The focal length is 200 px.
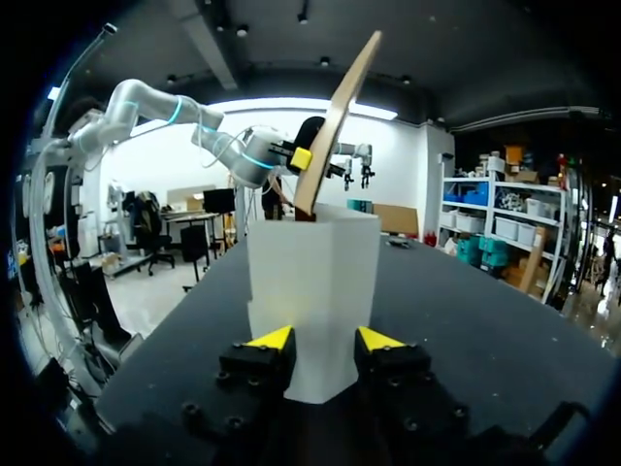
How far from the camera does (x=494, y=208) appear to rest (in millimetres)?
1980

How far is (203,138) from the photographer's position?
54.9 cm

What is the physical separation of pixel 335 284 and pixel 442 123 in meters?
4.272

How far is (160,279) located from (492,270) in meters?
4.044

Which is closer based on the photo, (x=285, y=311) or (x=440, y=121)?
(x=285, y=311)

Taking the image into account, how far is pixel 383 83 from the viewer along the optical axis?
8.628 ft

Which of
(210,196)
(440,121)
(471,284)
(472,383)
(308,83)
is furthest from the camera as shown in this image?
(440,121)

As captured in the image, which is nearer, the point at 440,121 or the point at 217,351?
the point at 217,351

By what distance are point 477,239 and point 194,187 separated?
14.180 ft

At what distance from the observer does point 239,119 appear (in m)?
2.686

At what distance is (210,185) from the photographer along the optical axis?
2857 mm

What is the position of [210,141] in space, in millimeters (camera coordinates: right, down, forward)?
(-395, -372, 548)

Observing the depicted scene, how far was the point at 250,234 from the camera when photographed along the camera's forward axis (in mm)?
104

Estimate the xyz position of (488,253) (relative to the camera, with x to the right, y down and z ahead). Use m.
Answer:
(1.978, 0.055, 1.872)

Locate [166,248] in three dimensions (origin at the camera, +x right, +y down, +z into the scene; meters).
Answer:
(-2.805, -0.023, 2.808)

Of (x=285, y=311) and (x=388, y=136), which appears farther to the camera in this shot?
(x=388, y=136)

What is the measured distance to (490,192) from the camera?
200.9 cm

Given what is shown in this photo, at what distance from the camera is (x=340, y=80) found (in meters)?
2.552

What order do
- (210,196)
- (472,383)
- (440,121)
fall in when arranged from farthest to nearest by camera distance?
(440,121)
(210,196)
(472,383)

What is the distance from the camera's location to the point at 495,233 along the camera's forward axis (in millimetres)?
2063

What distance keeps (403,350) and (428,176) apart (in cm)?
380.6

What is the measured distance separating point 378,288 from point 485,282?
0.293 meters

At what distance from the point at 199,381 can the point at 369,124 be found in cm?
384.8
